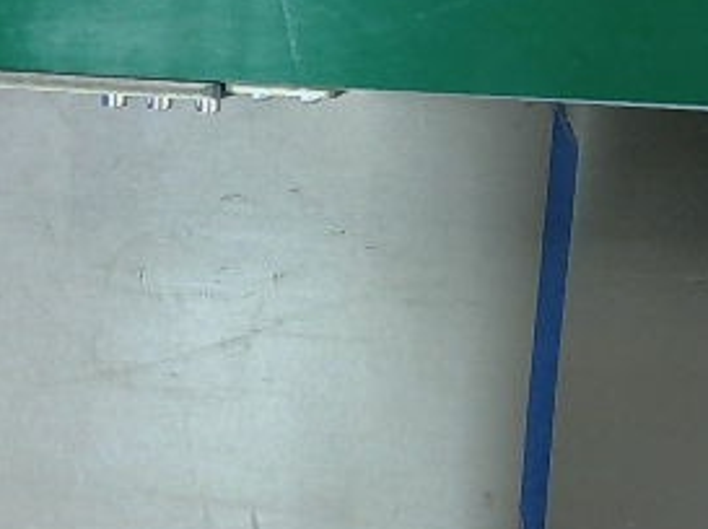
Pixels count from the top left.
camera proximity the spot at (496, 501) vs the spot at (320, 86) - the spot at (320, 86)
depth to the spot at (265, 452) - 47 cm
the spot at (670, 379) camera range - 44 cm
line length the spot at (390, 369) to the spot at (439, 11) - 15 cm
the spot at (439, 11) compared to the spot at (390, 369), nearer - the spot at (439, 11)
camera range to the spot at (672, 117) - 42 cm
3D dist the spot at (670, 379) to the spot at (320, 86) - 18 cm
